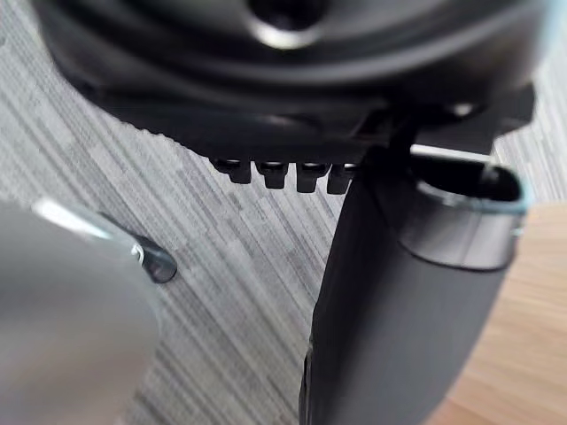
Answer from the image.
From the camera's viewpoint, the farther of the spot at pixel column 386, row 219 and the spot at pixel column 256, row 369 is the spot at pixel column 256, row 369.
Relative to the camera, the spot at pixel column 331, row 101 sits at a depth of 0.04 meters.
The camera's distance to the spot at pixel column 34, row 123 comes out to 0.47 meters.
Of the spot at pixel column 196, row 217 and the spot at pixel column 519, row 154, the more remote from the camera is the spot at pixel column 519, row 154.
